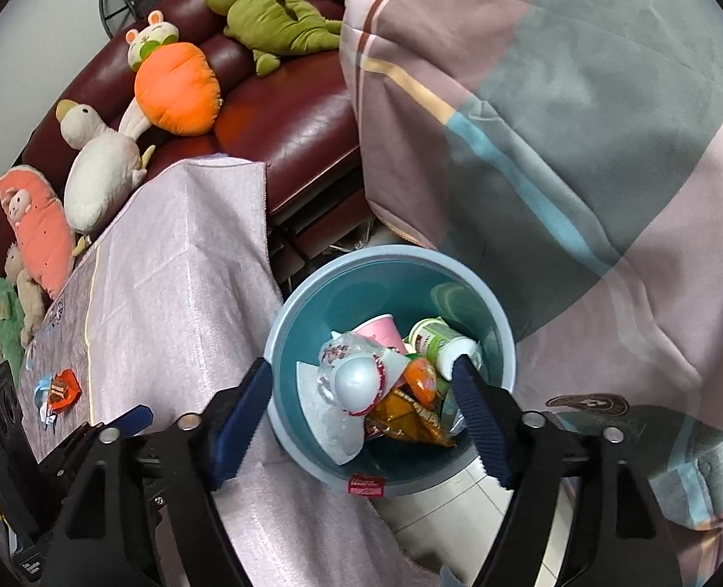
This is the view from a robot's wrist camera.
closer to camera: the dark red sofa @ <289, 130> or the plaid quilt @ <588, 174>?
The plaid quilt

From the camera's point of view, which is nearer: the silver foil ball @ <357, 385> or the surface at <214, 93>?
The silver foil ball @ <357, 385>

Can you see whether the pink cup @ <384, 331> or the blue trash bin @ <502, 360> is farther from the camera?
The pink cup

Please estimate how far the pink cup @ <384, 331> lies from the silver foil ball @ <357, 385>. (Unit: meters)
0.094 m

